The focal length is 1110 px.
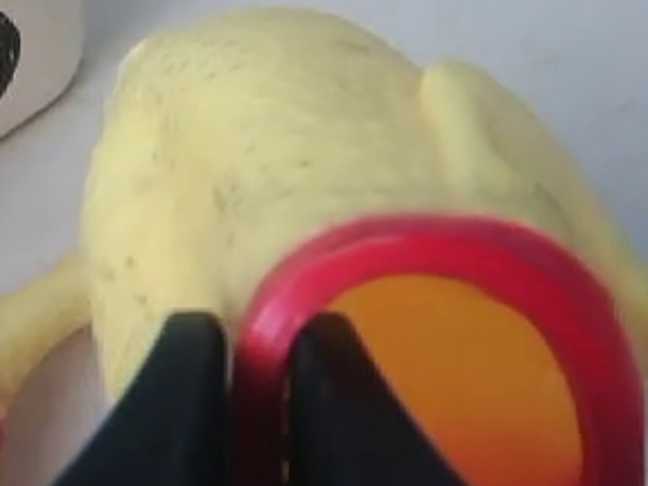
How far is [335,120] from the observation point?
5.48 inches

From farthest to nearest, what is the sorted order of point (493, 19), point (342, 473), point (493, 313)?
point (493, 19), point (493, 313), point (342, 473)

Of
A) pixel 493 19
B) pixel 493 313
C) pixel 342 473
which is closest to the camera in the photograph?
pixel 342 473

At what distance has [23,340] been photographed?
0.358 m

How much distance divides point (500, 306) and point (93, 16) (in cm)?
43.2

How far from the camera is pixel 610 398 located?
12.2cm

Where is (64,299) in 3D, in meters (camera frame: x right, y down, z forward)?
(-0.086, 0.019, 0.371)

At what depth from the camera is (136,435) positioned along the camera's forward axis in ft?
0.299

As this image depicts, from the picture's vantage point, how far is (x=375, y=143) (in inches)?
5.27

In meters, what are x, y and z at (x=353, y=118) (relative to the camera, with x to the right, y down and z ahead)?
(0.004, -0.016, 0.139)

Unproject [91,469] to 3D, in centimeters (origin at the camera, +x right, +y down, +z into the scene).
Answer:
(-1.8, 1.7, 8.7)

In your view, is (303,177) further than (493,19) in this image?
No

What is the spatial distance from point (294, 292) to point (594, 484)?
4.0 centimetres

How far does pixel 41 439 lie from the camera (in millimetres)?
379

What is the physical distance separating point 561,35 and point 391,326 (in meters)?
0.438

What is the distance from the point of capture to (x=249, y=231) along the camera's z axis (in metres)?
0.128

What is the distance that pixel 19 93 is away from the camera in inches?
17.50

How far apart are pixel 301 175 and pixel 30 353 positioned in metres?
0.250

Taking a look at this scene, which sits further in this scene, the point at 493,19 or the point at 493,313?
the point at 493,19

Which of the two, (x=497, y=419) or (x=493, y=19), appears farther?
(x=493, y=19)

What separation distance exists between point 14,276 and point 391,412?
13.48 inches

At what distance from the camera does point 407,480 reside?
8.7 cm
